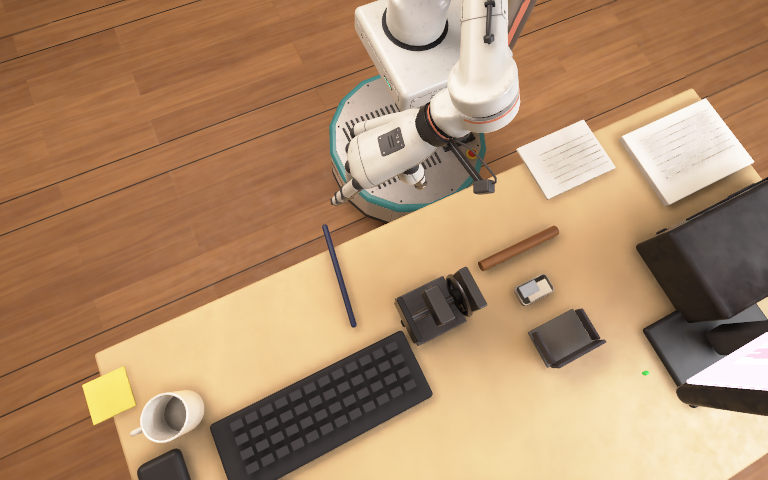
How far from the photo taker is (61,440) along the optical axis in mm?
1502

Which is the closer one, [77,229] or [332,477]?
[332,477]

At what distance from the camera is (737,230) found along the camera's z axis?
36.66 inches

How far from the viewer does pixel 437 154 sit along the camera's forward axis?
1620mm

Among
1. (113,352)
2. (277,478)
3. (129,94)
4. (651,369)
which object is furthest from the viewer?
(129,94)

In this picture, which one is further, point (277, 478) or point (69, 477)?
point (69, 477)

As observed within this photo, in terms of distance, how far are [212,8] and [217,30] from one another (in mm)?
138

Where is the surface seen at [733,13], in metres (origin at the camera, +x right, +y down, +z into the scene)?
(1.923, -1.246, 2.251)

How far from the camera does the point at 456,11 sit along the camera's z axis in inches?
41.85

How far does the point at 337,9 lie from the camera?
2103 millimetres

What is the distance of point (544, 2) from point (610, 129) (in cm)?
145.2

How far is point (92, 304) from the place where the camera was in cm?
163.8

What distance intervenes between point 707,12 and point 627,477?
8.346 ft

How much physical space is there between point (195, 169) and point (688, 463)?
1946mm

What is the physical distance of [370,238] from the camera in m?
1.01

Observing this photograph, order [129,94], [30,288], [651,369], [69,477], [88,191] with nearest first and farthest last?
[651,369] < [69,477] < [30,288] < [88,191] < [129,94]

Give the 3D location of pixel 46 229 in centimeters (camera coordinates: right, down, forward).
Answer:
(-141.0, -4.4, 170.9)

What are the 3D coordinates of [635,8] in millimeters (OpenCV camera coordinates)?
(1365, -1256, 2220)

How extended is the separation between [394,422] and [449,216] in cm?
50.2

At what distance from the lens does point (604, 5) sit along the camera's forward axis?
2.21m

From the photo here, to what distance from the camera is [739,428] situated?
939mm

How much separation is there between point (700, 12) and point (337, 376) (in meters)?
2.75

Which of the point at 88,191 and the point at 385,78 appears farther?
the point at 88,191
